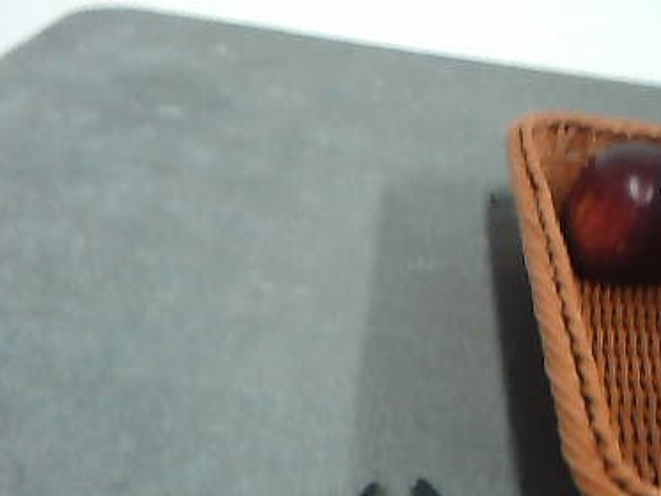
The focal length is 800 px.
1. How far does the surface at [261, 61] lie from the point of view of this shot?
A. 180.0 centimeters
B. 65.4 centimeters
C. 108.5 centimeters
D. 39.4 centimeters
B.
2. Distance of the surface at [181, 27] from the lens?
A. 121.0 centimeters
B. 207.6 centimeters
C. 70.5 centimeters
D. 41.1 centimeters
C.
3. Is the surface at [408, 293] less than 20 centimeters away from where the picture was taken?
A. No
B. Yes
A.
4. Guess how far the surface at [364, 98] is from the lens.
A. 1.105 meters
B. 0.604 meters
B.
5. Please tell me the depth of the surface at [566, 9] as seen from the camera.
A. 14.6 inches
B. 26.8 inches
B.
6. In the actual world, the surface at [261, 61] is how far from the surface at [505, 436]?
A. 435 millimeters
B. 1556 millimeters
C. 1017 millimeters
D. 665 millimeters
A.
